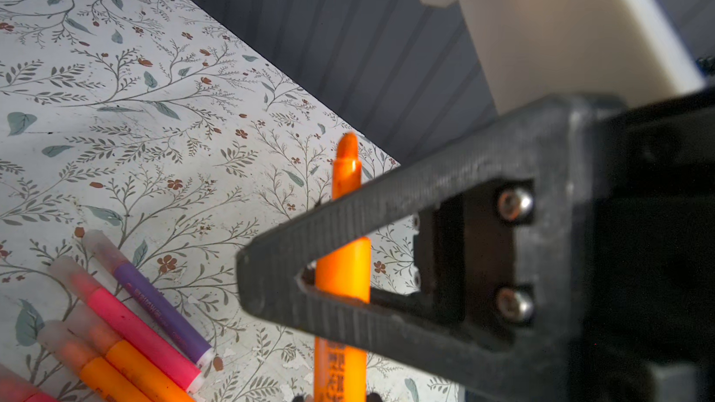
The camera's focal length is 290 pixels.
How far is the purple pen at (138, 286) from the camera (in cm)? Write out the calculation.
True size ≈ 14.1 cm
Endpoints: (86, 231), (209, 362)
Apparent size = √((209 - 86)² + (362 - 231)²) = 180 px
Distance from the camera = focal length · true size / apparent size = 290 · 14.1 / 180 = 22.7 cm
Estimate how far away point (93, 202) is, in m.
0.255
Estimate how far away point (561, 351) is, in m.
0.067
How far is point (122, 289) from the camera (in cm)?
22.9
